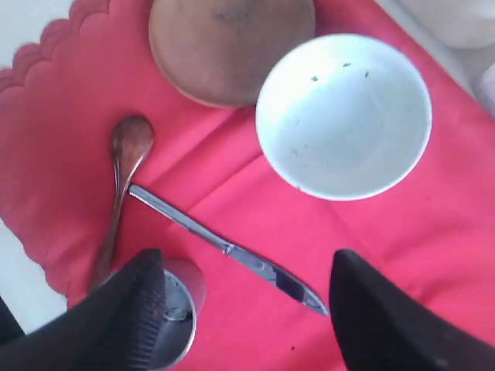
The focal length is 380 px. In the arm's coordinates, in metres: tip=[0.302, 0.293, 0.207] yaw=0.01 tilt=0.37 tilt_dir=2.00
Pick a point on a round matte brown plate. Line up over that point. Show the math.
Round matte brown plate: at (217, 48)
Where the gripper would land: (282, 205)
Gap right in the image ≈ -0.063 m
Gap up in the image ≈ 0.142 m
Image right, in the arm's axes = (cos(yaw), sin(yaw)) = (cos(0.01), sin(0.01)) = (1.000, 0.010)
Image up, in the arm's axes = (-sin(yaw), cos(yaw)) = (-0.010, 1.000)
Move = gap right × image right + gap up × image up = -0.063 × (1.000, 0.010) + 0.142 × (-0.010, 1.000) = (-0.064, 0.141) m
Target = tip + move = (0.302, 0.293) + (-0.064, 0.141) = (0.238, 0.434) m
Length of the move = √((-0.064)² + 0.141²) = 0.155 m
Lined up already (within 0.02 m)? 0.155 ≥ 0.02, so no
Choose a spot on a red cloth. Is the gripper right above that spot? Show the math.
Red cloth: at (427, 232)
Where the gripper would land: (282, 205)
Gap right in the image ≈ 0.120 m
Gap up in the image ≈ -0.018 m
Image right, in the arm's axes = (cos(yaw), sin(yaw)) = (cos(0.01), sin(0.01)) = (1.000, 0.010)
Image up, in the arm's axes = (-sin(yaw), cos(yaw)) = (-0.010, 1.000)
Move = gap right × image right + gap up × image up = 0.120 × (1.000, 0.010) + (-0.018) × (-0.010, 1.000) = (0.120, -0.017) m
Target = tip + move = (0.302, 0.293) + (0.120, -0.017) = (0.422, 0.276) m
Length of the move = √(0.120² + (-0.017)²) = 0.121 m
Lined up (within 0.02 m)? 0.121 ≥ 0.02, so no
